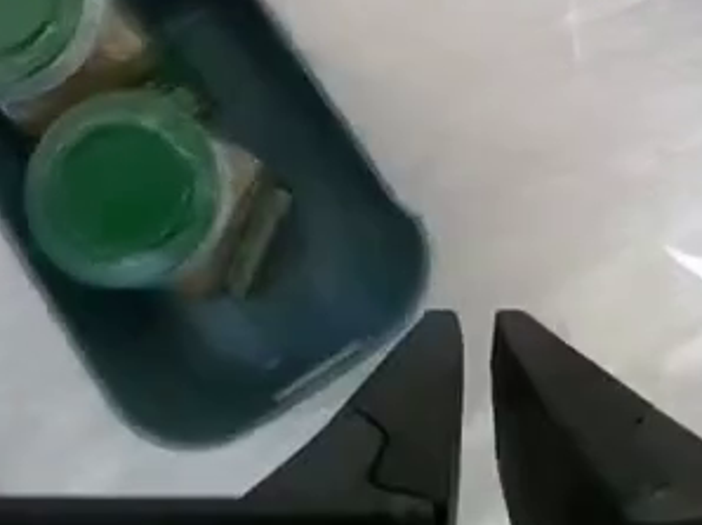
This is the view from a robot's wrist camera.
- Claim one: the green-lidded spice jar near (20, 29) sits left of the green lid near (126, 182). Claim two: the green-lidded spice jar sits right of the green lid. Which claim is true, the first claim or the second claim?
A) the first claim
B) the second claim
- A) the first claim
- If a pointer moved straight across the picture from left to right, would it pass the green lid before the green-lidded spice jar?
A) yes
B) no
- B) no
